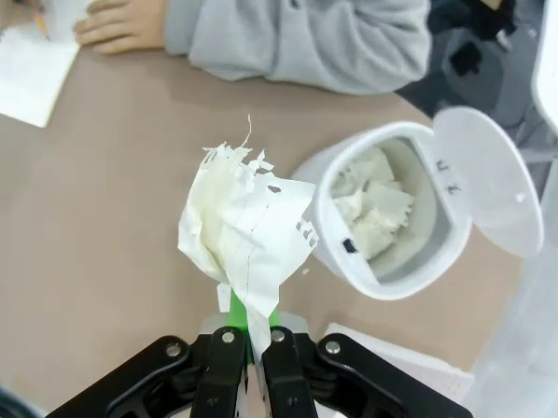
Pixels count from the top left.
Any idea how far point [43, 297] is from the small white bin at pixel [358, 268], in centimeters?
roughly 35.9 centimeters

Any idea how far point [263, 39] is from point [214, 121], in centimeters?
roughly 10.3 centimeters

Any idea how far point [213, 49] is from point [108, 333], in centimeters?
roughly 33.2 centimeters

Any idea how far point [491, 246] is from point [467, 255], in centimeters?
roughly 4.8 centimeters

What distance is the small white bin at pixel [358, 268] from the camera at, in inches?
The small white bin at pixel [358, 268] sits about 9.9 inches away.

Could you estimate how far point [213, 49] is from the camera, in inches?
Somewhere near 11.7 inches.

